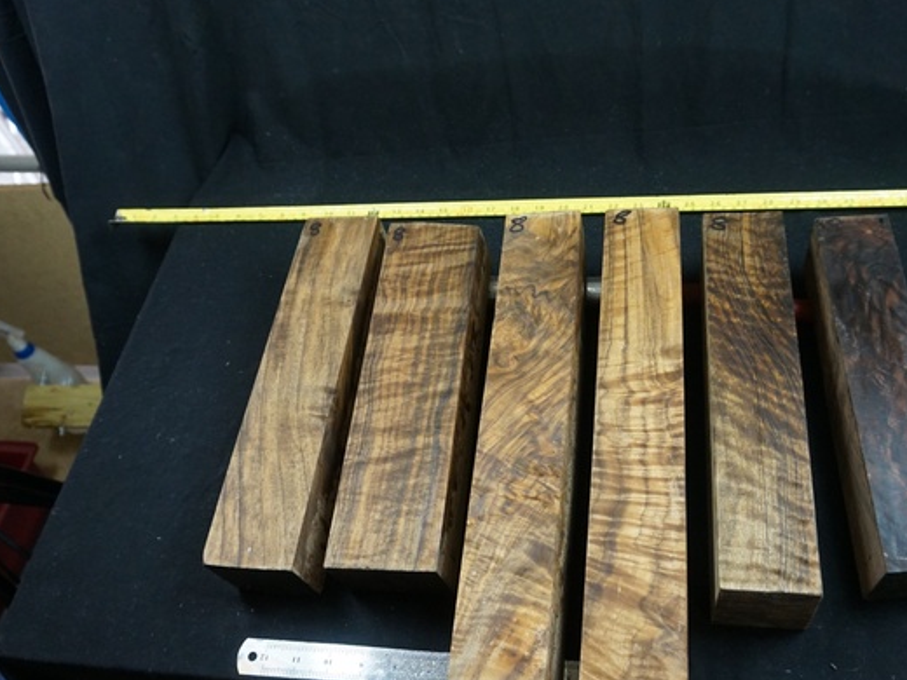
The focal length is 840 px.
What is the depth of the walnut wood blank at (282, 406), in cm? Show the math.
Edges: (326, 219), (258, 585)
Actual size ≈ 32.1 cm
Size in the image = √((326 − 258)² + (585 − 219)²) = 372 px
Distance from the camera = focal length × actual size ÷ size in the image = 840 × 32.1 ÷ 372 = 72.5 cm
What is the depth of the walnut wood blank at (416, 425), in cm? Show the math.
Edges: (447, 224), (387, 580)
Actual size ≈ 30.0 cm
Size in the image = √((447 − 387)² + (580 − 224)²) = 361 px
Distance from the camera = focal length × actual size ÷ size in the image = 840 × 30.0 ÷ 361 = 69.8 cm
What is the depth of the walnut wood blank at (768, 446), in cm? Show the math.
Edges: (755, 212), (768, 627)
Actual size ≈ 32.3 cm
Size in the image = √((768 − 755)² + (627 − 212)²) = 415 px
Distance from the camera = focal length × actual size ÷ size in the image = 840 × 32.3 ÷ 415 = 65.4 cm
